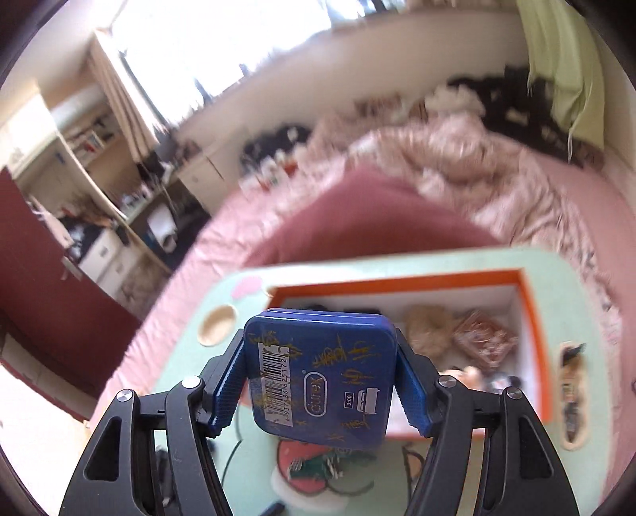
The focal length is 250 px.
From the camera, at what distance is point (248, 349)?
0.10 meters

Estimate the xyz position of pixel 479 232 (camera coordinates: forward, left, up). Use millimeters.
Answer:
(295, -231, 55)

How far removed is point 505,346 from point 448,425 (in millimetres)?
162

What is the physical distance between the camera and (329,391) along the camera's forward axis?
0.291 feet

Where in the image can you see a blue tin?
(322, 373)

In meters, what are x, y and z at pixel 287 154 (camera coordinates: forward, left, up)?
(1.153, 0.152, 0.590)

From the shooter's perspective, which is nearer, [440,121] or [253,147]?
[440,121]

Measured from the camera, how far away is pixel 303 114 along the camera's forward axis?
47.25 inches

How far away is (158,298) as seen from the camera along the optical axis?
1699 mm

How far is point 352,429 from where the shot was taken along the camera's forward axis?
0.09 m

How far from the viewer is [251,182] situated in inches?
50.26

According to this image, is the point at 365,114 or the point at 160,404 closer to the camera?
the point at 160,404

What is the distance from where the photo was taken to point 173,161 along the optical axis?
1561 millimetres

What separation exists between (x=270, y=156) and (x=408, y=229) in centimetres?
115.3

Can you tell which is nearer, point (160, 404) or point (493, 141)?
point (160, 404)

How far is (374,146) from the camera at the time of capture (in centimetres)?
53.0

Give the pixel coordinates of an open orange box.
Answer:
[536, 349]

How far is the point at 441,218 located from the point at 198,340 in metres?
0.41

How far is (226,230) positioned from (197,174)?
0.59 m
